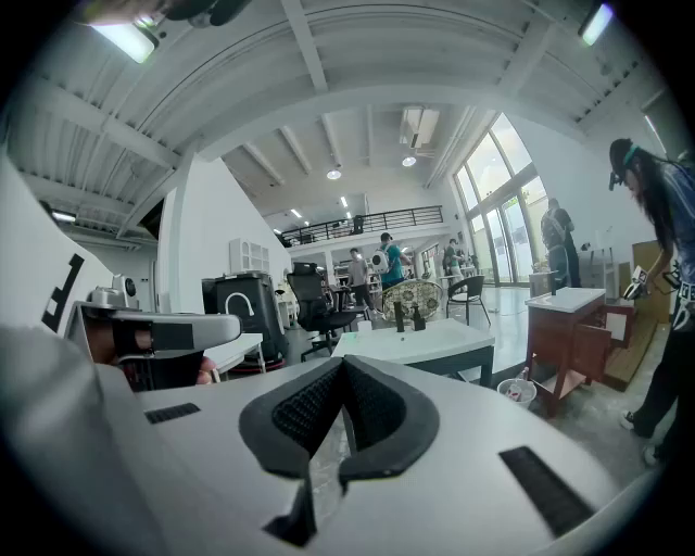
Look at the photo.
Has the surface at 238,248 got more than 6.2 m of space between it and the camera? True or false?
False.

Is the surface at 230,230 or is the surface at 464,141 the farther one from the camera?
The surface at 464,141.

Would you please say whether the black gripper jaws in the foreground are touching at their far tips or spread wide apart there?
Touching, or nearly so

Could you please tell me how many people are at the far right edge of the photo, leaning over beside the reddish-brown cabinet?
There is one person there.

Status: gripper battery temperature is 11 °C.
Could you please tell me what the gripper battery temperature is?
The gripper battery temperature is 11 °C.

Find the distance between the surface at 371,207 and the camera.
6.1 m.

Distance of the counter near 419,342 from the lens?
0.7 m.

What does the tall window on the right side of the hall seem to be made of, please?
Glass panes in a frame

